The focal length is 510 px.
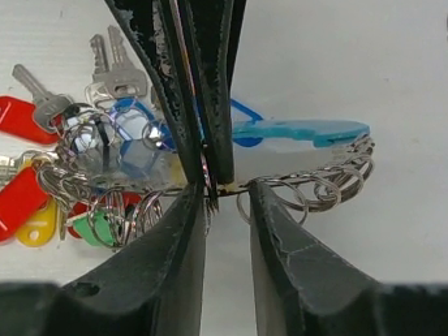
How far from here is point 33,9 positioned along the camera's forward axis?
31.8 cm

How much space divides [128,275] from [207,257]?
204mm

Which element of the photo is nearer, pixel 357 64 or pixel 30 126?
pixel 30 126

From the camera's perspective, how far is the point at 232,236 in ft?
0.95

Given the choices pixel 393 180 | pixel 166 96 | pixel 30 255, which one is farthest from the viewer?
pixel 393 180

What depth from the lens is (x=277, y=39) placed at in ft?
1.06

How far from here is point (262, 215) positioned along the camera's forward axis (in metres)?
0.12

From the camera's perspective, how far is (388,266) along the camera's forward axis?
29.1 centimetres

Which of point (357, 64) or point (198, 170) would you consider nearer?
point (198, 170)

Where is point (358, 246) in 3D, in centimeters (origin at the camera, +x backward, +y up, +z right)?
(-29.2, -4.5, 7.7)

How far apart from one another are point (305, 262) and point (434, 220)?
0.24m

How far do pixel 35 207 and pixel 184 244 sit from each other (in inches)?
7.96

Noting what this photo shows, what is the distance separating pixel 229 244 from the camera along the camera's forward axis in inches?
11.32

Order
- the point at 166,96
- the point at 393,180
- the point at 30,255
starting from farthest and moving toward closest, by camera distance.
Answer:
the point at 393,180 → the point at 30,255 → the point at 166,96

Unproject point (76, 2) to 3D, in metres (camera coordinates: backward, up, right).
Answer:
(-0.321, 0.106, -0.095)

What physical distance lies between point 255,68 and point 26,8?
0.15 m

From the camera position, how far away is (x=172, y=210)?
0.391 feet

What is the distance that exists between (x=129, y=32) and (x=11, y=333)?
9.6 centimetres

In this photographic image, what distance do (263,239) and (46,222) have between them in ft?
0.68

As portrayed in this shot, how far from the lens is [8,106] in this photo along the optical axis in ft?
0.97

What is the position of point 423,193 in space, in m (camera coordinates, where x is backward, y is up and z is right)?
(-0.304, -0.015, 0.120)

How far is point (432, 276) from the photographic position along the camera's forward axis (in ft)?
0.95

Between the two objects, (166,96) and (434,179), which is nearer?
(166,96)
